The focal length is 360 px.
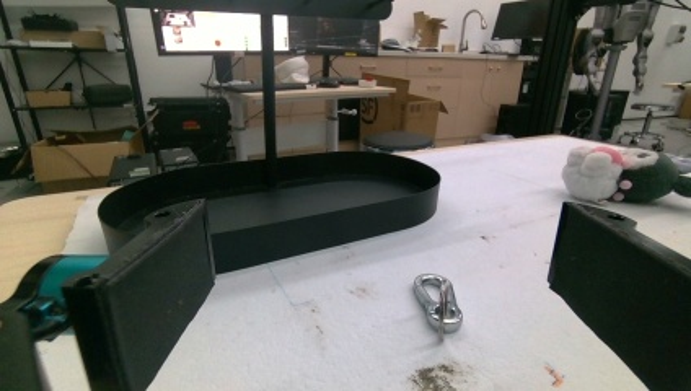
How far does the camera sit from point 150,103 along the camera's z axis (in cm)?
248.8

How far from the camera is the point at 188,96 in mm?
2585

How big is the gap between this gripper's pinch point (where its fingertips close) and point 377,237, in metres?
0.177

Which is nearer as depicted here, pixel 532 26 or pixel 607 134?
pixel 532 26

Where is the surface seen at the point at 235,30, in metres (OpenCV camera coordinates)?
(-0.492, -0.737, 1.569)

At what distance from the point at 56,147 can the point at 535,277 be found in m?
2.491

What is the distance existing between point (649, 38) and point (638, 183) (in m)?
3.648

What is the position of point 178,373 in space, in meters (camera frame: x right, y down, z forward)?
(-0.076, 0.081, 0.160)

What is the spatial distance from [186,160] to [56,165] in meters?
1.011

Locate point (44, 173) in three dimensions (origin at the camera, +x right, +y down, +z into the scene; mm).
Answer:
(-1712, -125, 1994)

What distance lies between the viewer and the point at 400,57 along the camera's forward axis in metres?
2.759

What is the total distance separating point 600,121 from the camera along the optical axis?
325.6cm

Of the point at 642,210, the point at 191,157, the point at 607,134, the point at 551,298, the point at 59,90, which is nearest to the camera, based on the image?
the point at 551,298

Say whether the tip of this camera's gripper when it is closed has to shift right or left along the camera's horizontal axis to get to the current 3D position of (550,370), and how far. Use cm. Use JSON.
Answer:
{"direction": "right", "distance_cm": 8.7}

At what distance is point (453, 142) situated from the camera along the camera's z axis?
3.306m

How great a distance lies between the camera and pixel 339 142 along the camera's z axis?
2807 millimetres

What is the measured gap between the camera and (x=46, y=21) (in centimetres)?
223.1

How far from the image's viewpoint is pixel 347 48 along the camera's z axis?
1925 mm

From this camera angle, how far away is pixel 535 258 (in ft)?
0.858

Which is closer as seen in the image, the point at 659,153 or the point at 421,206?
the point at 421,206

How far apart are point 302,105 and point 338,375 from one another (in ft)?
6.952

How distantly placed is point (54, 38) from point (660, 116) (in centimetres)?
569.4

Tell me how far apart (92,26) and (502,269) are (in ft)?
10.106

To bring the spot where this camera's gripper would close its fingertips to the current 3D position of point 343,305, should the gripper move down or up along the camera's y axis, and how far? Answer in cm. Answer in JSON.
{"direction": "down", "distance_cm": 5.7}

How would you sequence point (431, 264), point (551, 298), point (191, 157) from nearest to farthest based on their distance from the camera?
1. point (551, 298)
2. point (431, 264)
3. point (191, 157)

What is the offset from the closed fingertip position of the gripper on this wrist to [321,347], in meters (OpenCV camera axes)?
(-0.022, 0.069, 0.063)

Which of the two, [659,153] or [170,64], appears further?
[170,64]
